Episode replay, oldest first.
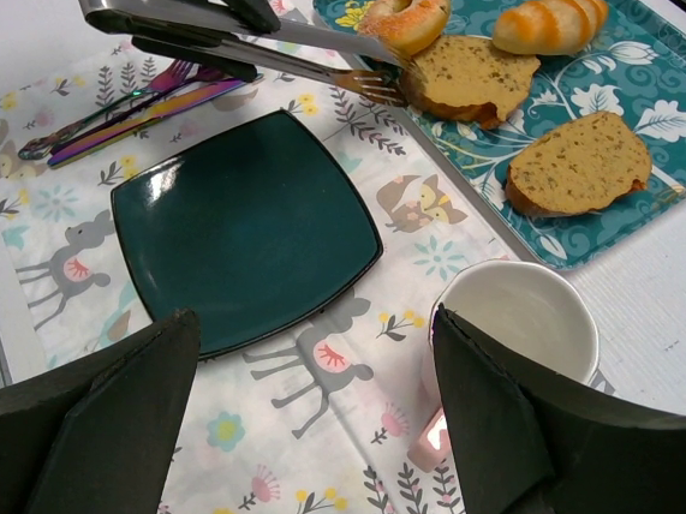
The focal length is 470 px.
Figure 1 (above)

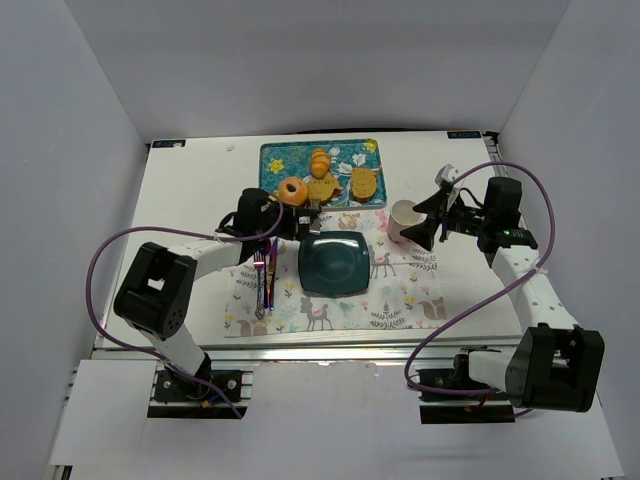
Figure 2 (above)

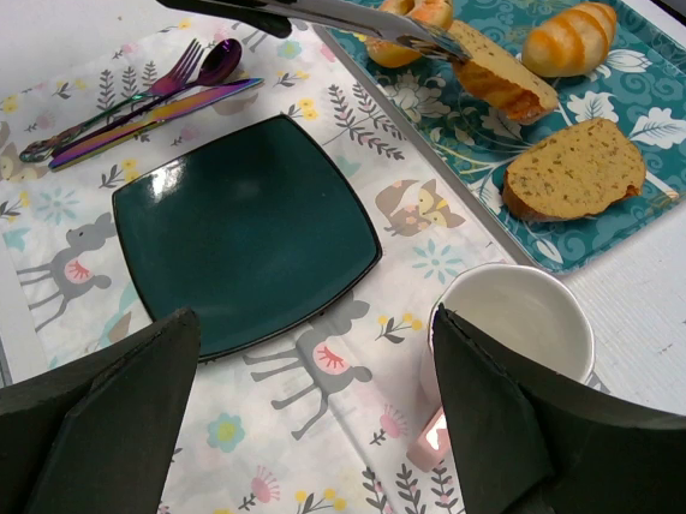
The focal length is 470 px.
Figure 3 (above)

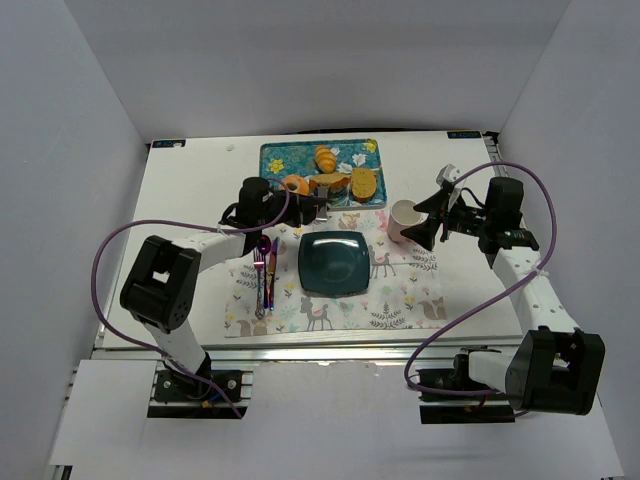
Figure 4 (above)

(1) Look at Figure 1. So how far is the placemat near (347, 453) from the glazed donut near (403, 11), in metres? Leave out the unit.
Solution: 0.37
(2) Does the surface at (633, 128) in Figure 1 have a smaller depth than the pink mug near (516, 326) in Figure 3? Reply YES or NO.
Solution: NO.
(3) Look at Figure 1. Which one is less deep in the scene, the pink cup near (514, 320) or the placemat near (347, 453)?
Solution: pink cup
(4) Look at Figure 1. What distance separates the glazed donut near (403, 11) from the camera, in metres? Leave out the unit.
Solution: 0.41
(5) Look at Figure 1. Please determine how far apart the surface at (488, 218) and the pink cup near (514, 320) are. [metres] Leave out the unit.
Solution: 0.15
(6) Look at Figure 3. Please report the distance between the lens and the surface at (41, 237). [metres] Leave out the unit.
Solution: 0.40
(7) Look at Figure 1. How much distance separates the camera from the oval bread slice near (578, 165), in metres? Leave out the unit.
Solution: 0.37
